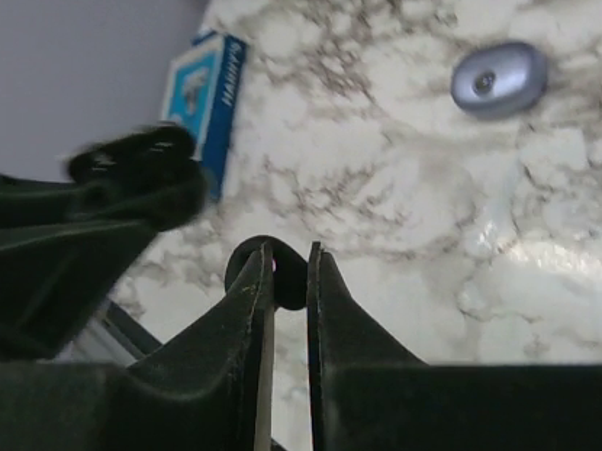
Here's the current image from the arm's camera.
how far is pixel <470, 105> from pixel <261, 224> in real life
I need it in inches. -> 9.5
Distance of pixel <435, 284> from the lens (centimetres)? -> 37.9
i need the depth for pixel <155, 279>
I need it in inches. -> 26.3
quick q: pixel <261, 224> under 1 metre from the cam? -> Yep
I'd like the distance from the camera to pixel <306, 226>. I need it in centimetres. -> 49.2
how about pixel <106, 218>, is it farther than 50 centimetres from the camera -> Nope
